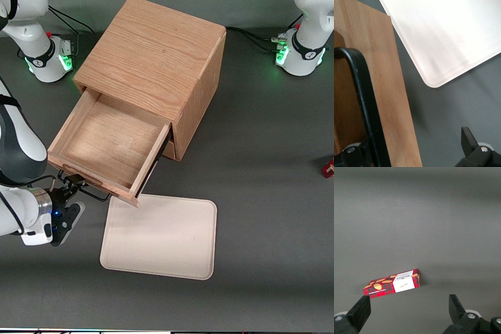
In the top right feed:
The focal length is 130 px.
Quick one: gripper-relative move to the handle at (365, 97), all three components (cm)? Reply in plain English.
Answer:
I'd say 4.4 centimetres left, 4.6 centimetres up and 3.7 centimetres back.
